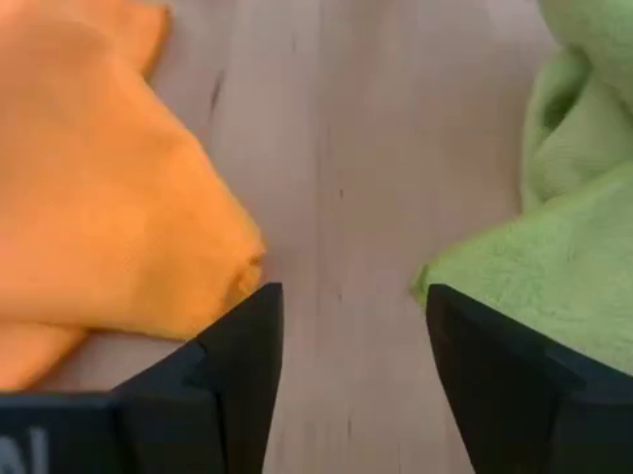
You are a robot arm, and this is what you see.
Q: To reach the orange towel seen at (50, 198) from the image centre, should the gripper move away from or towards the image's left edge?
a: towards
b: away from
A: a
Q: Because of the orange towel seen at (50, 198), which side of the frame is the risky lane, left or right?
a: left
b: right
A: a
